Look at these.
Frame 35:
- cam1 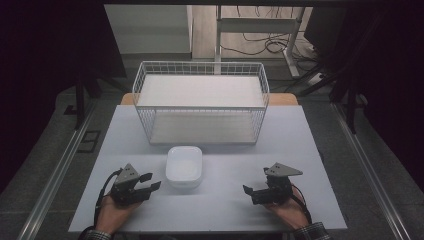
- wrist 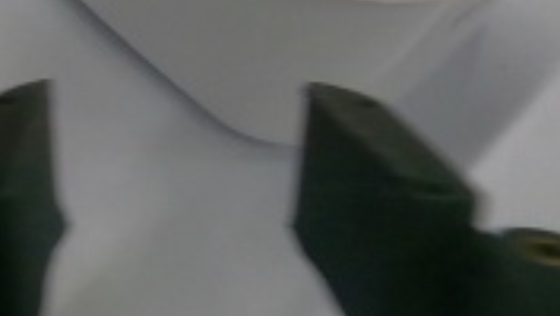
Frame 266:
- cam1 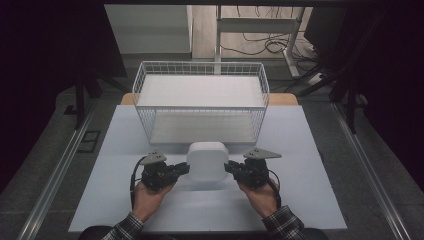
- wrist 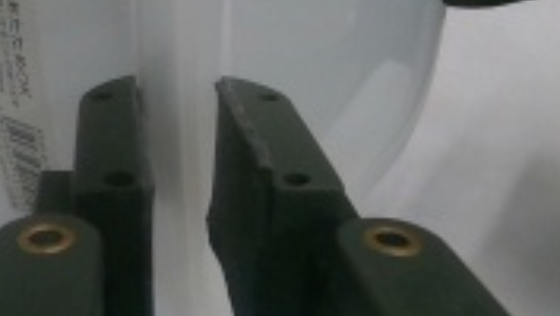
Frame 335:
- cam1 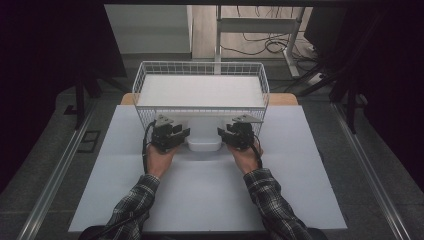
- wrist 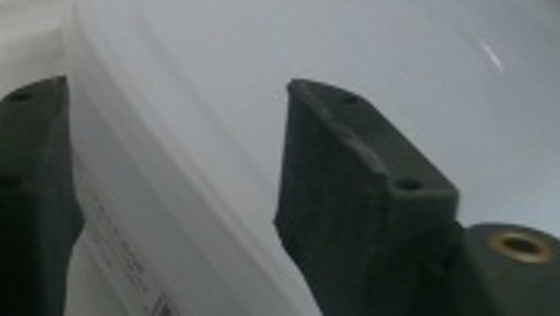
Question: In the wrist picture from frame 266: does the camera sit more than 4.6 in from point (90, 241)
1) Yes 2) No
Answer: 2

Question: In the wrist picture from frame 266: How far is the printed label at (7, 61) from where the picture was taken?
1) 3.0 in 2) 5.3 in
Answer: 2

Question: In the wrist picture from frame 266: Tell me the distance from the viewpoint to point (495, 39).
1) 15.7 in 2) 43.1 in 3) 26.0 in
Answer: 1

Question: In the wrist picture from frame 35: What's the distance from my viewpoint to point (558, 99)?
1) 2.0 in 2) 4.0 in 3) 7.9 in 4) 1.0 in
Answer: 3

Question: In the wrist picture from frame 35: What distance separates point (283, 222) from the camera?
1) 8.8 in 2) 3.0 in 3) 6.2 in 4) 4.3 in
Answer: 3

